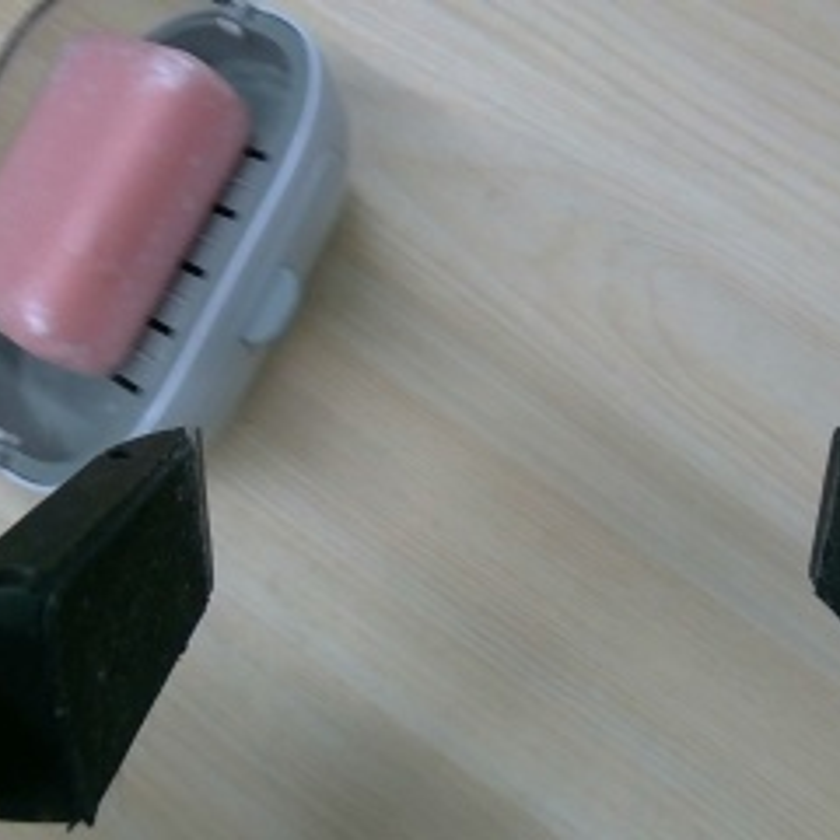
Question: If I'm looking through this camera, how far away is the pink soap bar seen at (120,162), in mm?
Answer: 176 millimeters.

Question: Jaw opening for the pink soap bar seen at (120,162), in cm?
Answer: 4.8 centimeters.

